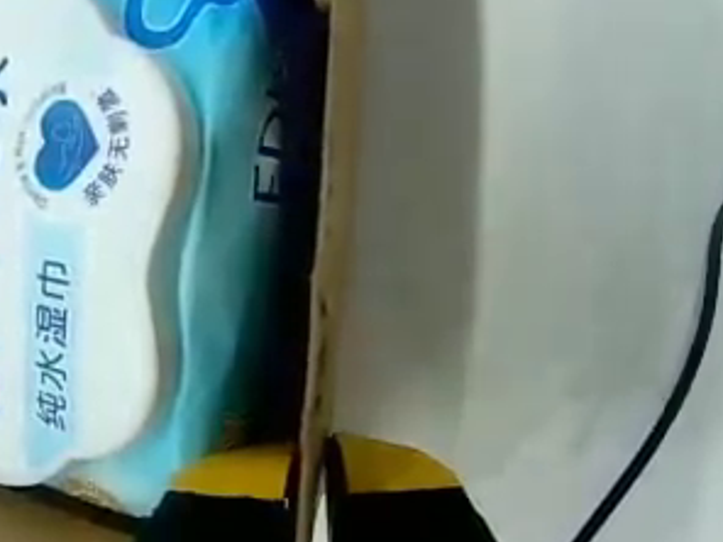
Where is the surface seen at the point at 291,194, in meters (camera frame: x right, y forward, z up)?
(-0.014, 0.105, 0.016)

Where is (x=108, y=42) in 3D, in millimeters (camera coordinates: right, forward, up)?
(-44, 76, 39)

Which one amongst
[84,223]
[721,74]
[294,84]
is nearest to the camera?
[84,223]

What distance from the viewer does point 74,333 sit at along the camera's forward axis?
0.080m

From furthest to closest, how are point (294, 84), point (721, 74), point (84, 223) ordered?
1. point (721, 74)
2. point (294, 84)
3. point (84, 223)

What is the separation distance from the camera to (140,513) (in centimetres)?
9.2

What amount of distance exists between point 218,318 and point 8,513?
72 mm

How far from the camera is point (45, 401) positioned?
8.2cm

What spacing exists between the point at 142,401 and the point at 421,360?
79 mm

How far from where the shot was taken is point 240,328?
0.096 meters

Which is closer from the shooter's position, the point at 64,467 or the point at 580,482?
the point at 64,467

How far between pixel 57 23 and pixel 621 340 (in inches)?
6.33

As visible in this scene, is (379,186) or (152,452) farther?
(379,186)

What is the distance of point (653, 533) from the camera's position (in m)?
0.141

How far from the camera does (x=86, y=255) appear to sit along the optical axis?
0.257ft

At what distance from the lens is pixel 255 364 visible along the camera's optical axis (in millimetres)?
102

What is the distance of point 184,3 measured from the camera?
0.083 metres

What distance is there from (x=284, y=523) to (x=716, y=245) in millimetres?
141

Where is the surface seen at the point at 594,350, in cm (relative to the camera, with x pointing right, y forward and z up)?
(6.8, 13.8, -2.4)

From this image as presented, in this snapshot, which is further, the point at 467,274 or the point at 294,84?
the point at 467,274

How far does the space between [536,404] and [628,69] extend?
10.1 cm

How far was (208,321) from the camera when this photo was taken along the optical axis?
0.089 m

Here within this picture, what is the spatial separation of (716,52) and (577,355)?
10.8 centimetres
